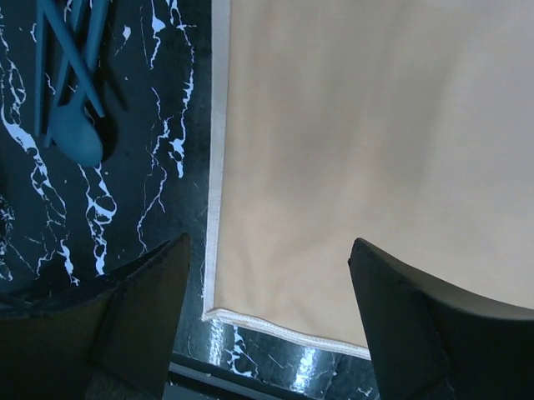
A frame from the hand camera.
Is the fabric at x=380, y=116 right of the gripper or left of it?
Right, judging by the image.

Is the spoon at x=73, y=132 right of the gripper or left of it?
Left, judging by the image.

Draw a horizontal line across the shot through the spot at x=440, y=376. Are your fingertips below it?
No.

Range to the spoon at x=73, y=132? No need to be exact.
The spoon at x=73, y=132 sits about 21 centimetres away.

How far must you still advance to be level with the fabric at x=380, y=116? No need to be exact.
7 centimetres forward.

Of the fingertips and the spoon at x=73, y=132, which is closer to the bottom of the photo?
The fingertips are nearer the bottom of the photo than the spoon at x=73, y=132.

